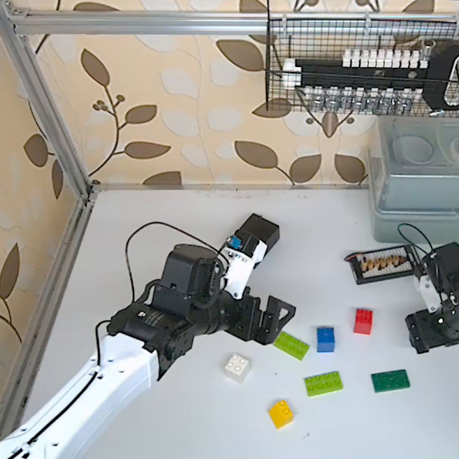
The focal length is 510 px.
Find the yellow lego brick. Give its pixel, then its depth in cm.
(280, 410), 86.8 cm
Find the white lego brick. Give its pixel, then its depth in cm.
(237, 367), 90.4 cm
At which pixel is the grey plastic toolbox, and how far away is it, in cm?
(433, 177), 96.0 cm
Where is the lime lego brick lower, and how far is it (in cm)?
(323, 383), 91.6 cm
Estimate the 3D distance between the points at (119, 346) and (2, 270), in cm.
54.4
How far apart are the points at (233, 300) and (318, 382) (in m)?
0.29
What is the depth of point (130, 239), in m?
0.67
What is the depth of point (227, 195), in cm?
121.9
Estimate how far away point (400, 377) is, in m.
0.92
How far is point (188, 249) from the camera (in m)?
0.68
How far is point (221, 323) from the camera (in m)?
0.69
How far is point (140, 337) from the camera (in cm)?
56.4
